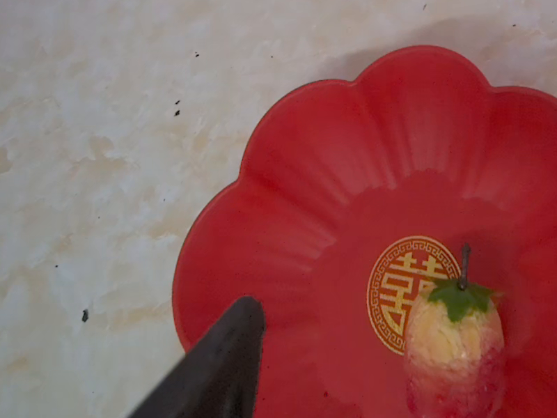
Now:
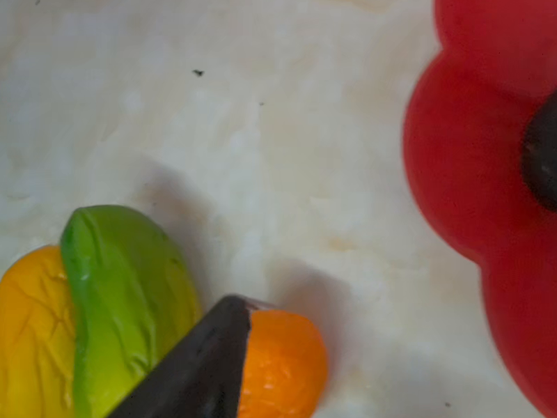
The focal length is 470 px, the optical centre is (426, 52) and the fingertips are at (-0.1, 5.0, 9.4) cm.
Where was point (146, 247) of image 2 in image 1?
out of view
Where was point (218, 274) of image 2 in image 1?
out of view
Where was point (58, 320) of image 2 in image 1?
out of view
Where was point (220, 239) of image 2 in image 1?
out of view
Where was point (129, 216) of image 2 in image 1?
out of view
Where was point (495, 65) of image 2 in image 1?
[272, 309]
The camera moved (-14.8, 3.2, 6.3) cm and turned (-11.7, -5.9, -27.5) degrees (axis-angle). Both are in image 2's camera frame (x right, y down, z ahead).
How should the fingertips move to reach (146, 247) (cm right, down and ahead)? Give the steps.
In image 1: out of view, so can't triangulate
Depth by eye ≈ 22.2 cm
Right of the camera ≈ -13.2 cm
Down from the camera ≈ 8.6 cm
From the fingertips = (right, down, depth) − fingertips = (-13.2, 8.6, 22.2) − (-0.1, 5.0, 9.4) = (-13.1, 3.6, 12.8) cm
If I closed now, would that point be between the fingertips? no
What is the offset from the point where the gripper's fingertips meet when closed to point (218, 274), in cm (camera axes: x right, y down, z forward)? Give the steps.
In image 1: out of view, so can't triangulate
Depth by eye ≈ 24.6 cm
Right of the camera ≈ -10.9 cm
Down from the camera ≈ 10.9 cm
From the fingertips = (right, down, depth) − fingertips = (-10.9, 10.9, 24.6) − (-0.1, 5.0, 9.4) = (-10.8, 5.9, 15.2) cm
If I closed now, would that point be between the fingertips? no
